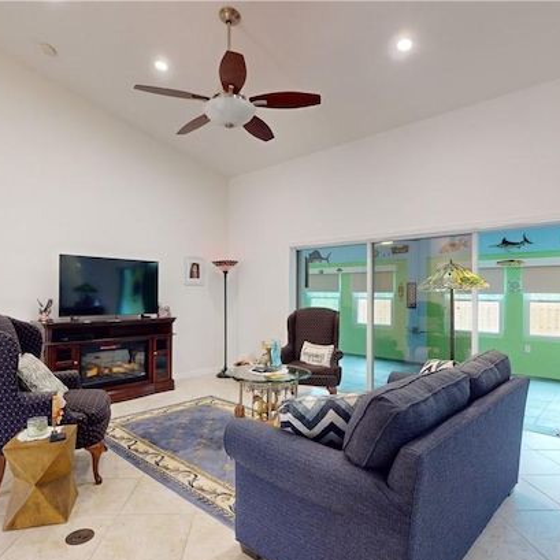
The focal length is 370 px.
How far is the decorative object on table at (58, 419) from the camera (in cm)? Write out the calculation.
Endpoints: (58, 392), (56, 442)
Real span: about 30.1 cm
Apparent span = sqrt((58 - 56)^2 + (442 - 392)^2) = 50 px
Distance = focal length * real span / apparent span = 370 * 30.1 / 50 = 222.7 cm
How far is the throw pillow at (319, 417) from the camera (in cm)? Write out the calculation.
Endpoints: (278, 414), (352, 414)
Real span: about 33.2 cm
Apparent span = 352 - 278 = 74 px
Distance = focal length * real span / apparent span = 370 * 33.2 / 74 = 166.0 cm
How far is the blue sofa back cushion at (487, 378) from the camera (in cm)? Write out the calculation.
Endpoints: (462, 372), (507, 355)
Real span: about 27.5 cm
Apparent span = sqrt((507 - 462)^2 + (372 - 355)^2) = 48 px
Distance = focal length * real span / apparent span = 370 * 27.5 / 48 = 212.0 cm
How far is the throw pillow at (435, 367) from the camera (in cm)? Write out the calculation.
Endpoints: (419, 370), (455, 362)
Real span: about 24.7 cm
Apparent span = sqrt((455 - 419)^2 + (370 - 362)^2) = 37 px
Distance = focal length * real span / apparent span = 370 * 24.7 / 37 = 247.0 cm
